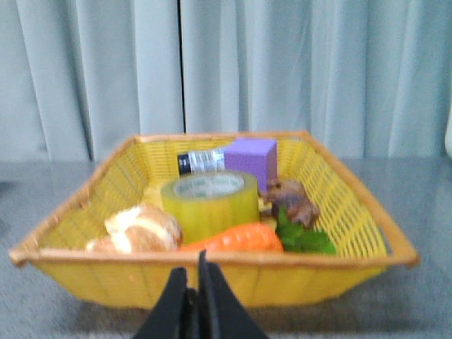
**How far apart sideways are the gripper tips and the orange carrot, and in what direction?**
0.057 meters to the right

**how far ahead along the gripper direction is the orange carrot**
around 0.222 meters

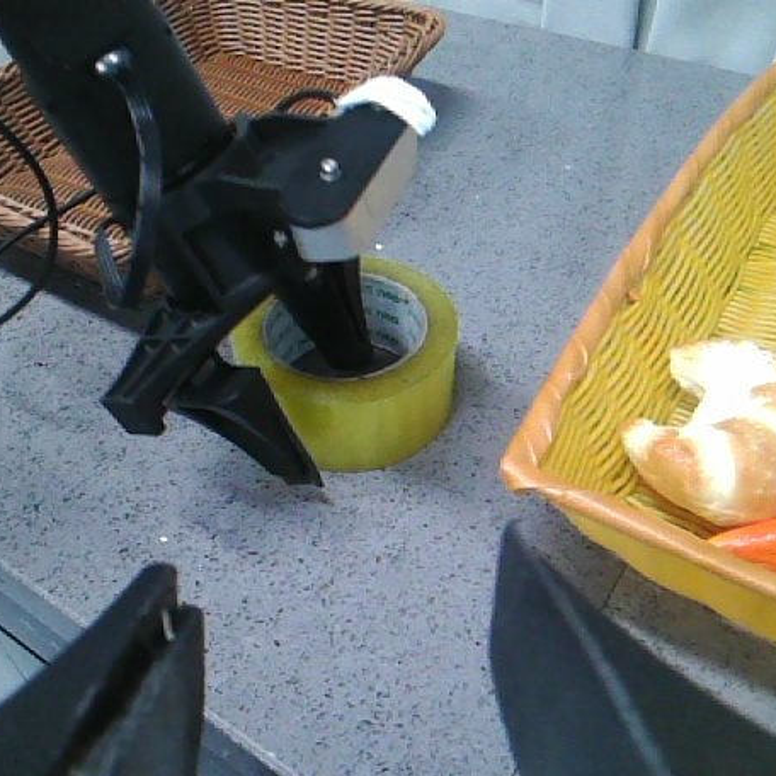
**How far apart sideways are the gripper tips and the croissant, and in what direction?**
0.166 meters to the right

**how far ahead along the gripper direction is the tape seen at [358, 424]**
around 0.253 meters

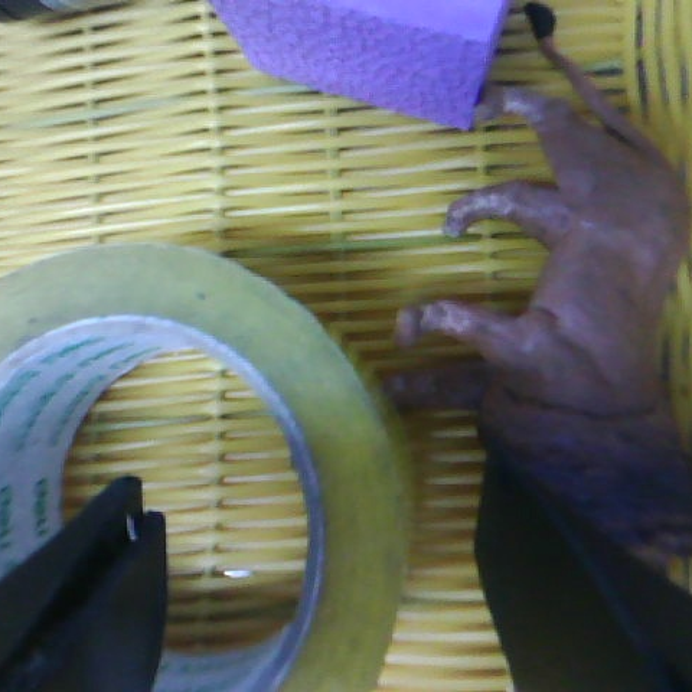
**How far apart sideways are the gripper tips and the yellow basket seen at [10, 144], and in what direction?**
0.087 meters to the left

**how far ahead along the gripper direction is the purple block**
around 0.059 meters

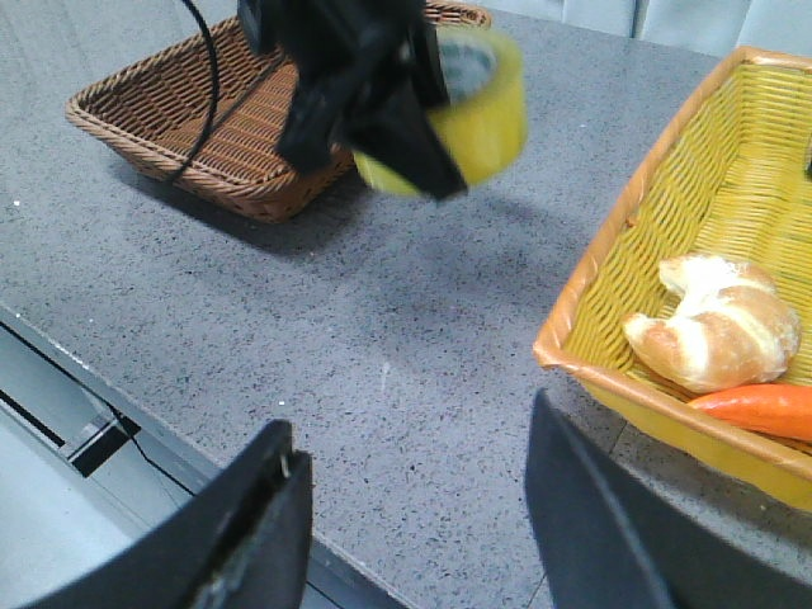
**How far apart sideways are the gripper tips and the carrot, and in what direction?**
0.179 meters to the right

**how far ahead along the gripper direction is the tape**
around 0.242 meters

